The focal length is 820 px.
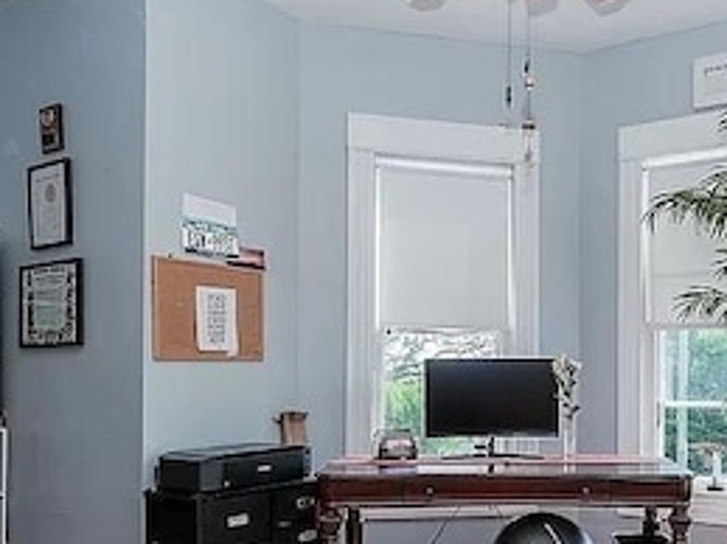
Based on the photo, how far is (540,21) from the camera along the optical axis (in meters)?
4.03

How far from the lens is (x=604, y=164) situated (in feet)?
13.7

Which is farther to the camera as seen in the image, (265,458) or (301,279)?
(301,279)

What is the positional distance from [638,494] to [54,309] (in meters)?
2.54

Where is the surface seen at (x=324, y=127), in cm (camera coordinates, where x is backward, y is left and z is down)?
(-420, 15, -67)

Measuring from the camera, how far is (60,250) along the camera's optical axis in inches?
151

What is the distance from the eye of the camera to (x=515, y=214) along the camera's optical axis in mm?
4199

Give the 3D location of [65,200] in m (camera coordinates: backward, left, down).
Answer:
(-3.80, 1.18, -0.26)

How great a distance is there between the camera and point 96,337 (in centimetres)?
362

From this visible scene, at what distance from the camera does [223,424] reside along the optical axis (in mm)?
3683

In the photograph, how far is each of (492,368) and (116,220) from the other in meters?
1.62

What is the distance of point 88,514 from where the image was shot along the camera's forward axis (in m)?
3.58

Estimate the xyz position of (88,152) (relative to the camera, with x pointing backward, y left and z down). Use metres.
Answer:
(-3.75, 1.07, -0.45)

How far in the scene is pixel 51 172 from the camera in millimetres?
3883

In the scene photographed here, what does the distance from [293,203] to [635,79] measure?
5.91 ft

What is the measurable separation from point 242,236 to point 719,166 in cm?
222

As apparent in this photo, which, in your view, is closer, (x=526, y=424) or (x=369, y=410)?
(x=526, y=424)

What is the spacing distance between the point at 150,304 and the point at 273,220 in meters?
0.78

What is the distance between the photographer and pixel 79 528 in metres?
3.61

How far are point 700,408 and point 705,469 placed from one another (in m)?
0.30

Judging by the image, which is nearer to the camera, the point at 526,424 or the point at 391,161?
the point at 526,424
